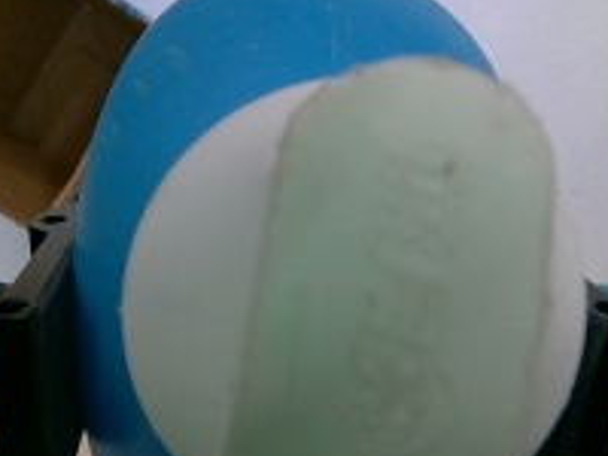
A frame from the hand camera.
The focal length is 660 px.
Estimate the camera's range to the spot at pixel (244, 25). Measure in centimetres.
8.2cm

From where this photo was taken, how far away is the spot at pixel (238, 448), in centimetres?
6.0cm

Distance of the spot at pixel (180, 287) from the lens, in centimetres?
6.2cm

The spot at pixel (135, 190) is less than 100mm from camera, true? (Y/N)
Y

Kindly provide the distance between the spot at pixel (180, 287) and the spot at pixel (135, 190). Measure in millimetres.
22mm

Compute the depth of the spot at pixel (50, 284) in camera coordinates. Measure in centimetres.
8.3cm

